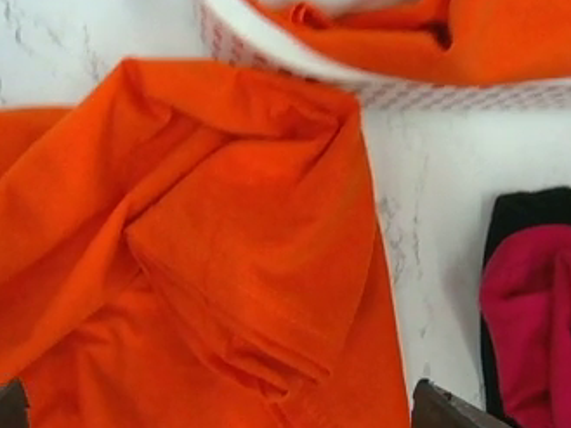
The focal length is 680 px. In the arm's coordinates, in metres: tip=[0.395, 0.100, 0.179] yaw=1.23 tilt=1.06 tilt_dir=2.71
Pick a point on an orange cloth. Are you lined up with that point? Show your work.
Orange cloth: at (157, 253)
Where the gripper would land, going straight down: (163, 421)
Error right in the image ≈ -0.005 m
Error up in the image ≈ 0.068 m
Image right, in the arm's axes = (cos(yaw), sin(yaw)) = (cos(1.23), sin(1.23)) = (0.334, 0.942)
Image up, in the arm's axes = (-sin(yaw), cos(yaw)) = (-0.942, 0.334)
Move = error right × image right + error up × image up = -0.005 × (0.334, 0.942) + 0.068 × (-0.942, 0.334) = (-0.066, 0.018) m
Target = tip + move = (0.395, 0.100) + (-0.066, 0.018) = (0.329, 0.118) m
Distance to move = √((-0.066)² + 0.018²) = 0.068 m
Lined up (within 0.02 m)? 0.068 ≥ 0.02, so no
